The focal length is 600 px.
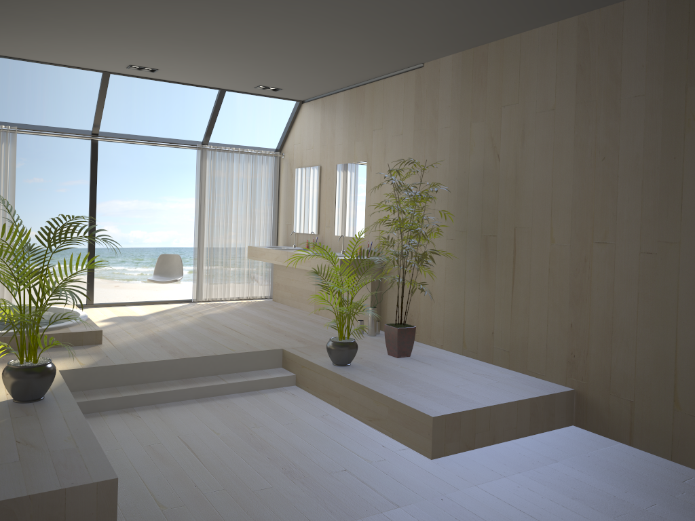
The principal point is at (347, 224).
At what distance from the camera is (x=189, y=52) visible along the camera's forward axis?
5.84 metres

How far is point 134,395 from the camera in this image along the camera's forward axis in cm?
446

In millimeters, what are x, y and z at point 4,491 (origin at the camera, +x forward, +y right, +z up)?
(2523, -1441, -1122)

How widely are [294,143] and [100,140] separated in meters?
2.48

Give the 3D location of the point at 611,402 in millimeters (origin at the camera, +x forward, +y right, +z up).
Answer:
(4144, 1823, -1229)

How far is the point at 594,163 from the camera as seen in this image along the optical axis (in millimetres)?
4303

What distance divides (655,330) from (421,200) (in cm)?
222

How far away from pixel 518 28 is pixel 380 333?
326 cm

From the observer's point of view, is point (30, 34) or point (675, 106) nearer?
point (675, 106)

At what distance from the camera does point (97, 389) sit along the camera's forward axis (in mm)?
4568

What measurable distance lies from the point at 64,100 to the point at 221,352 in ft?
45.4

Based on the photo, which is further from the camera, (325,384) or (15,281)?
(325,384)

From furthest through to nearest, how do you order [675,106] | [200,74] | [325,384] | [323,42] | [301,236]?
1. [301,236]
2. [200,74]
3. [323,42]
4. [325,384]
5. [675,106]

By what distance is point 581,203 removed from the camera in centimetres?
438

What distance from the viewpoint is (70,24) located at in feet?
16.7

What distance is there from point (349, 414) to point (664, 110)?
3.01 meters

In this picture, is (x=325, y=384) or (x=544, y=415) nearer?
(x=544, y=415)

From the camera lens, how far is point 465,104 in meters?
5.44

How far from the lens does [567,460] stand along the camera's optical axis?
374 centimetres

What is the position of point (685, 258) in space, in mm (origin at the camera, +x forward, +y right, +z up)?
(3745, 2105, -214)

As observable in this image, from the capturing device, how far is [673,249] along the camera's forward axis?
12.5 feet

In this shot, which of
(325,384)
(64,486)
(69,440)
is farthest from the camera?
(325,384)

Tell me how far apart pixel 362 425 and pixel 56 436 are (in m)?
1.99
